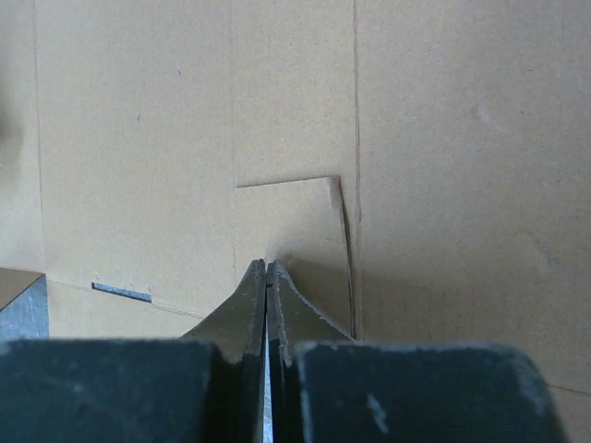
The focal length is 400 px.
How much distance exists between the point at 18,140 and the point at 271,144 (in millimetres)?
238

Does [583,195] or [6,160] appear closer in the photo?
[583,195]

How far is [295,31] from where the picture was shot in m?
0.15

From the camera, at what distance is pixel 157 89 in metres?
0.19

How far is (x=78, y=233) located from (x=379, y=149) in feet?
0.66

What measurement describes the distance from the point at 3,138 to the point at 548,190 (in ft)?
1.18

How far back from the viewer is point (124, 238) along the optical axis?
0.22m

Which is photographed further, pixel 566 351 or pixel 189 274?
pixel 189 274

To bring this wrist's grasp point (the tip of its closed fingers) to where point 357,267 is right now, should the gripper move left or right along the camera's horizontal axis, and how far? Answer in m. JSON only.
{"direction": "right", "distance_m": 0.032}

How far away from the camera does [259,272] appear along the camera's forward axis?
0.13 metres

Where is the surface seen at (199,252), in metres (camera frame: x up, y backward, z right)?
(-0.014, -0.183, -0.044)

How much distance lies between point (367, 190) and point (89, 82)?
18.7cm

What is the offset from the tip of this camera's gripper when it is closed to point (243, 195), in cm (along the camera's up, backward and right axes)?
(2.8, -1.7, -1.1)

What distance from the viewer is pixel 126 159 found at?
211 mm

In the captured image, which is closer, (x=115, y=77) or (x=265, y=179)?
(x=265, y=179)

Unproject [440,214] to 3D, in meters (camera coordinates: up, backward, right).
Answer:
(0.002, -0.120, 0.042)

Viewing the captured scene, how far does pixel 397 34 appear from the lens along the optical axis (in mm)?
126

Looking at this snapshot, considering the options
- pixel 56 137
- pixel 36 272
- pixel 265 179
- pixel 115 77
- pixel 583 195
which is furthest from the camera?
pixel 36 272

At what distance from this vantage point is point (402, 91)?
0.412ft

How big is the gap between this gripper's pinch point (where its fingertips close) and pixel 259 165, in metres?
0.04

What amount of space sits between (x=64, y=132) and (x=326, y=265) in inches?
8.07

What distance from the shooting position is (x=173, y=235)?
19.3 centimetres

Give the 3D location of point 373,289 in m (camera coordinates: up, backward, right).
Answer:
(-0.023, -0.134, 0.026)

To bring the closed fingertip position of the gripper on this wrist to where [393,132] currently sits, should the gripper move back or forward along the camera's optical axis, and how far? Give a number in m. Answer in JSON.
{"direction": "back", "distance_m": 0.021}

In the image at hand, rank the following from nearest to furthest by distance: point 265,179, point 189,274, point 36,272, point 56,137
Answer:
point 265,179 < point 189,274 < point 56,137 < point 36,272

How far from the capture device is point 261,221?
0.16 m
